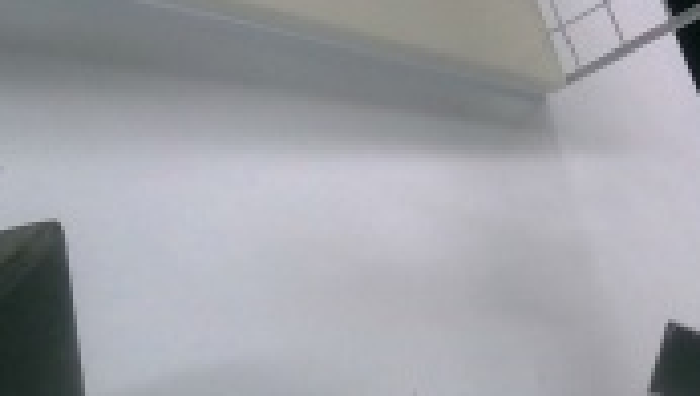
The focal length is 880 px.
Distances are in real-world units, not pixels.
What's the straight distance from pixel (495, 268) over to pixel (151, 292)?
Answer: about 16.7 centimetres
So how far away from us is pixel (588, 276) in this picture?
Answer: about 41.0 centimetres
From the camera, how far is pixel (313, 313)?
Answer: about 26.7 centimetres
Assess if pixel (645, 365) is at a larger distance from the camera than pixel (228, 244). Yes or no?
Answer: yes
